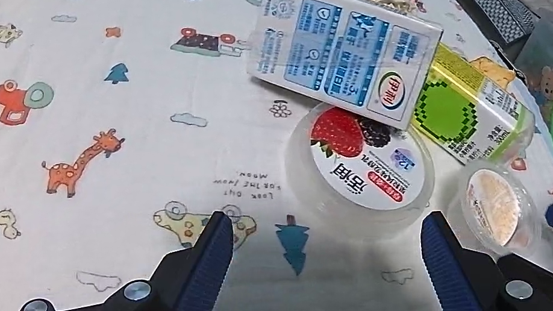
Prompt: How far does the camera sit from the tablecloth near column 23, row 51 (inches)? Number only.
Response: 7.6

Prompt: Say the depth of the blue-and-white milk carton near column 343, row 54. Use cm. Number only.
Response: 21.1

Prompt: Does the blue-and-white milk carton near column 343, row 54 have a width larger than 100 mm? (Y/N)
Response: N

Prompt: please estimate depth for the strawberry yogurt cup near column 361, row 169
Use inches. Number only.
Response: 8.1

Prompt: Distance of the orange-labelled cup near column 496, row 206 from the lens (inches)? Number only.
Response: 8.6

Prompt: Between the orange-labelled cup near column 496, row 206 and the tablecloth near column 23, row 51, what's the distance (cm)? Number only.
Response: 34.0

